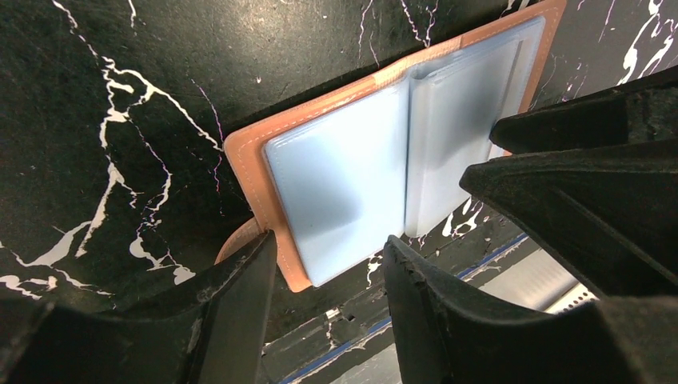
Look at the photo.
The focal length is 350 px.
### Figure out the distance from the fingertips to the wallet. A rough figure will do.
Around 3 centimetres.

